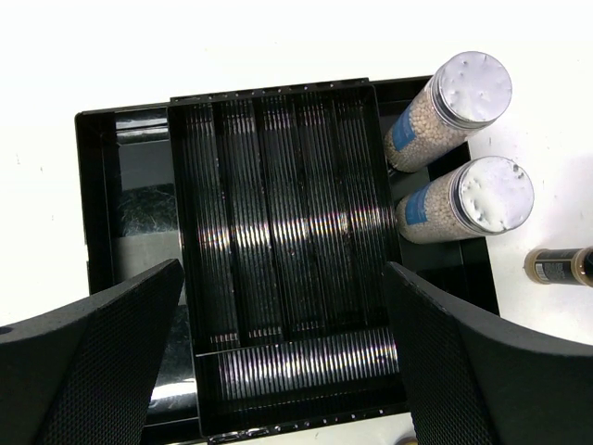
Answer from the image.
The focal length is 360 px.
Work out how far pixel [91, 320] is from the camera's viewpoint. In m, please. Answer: 0.087 metres
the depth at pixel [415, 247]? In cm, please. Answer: 40.3 centimetres
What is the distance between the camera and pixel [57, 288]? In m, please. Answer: 0.378 metres
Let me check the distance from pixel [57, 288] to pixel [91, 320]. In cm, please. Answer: 35.6 centimetres
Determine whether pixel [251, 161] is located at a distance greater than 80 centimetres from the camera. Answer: No
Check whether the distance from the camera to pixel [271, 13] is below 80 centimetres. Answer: Yes
